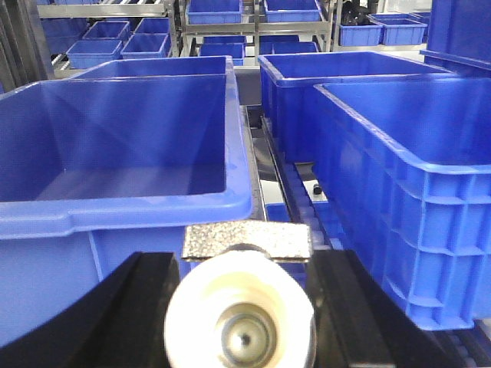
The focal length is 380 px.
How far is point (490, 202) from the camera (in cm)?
29.7
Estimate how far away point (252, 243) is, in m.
0.11
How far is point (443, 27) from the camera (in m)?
0.76
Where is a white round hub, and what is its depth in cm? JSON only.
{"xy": [239, 317], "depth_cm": 9.3}
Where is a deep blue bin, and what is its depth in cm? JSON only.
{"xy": [116, 211], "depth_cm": 24.2}
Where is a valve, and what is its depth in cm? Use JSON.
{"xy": [247, 240], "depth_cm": 10.6}
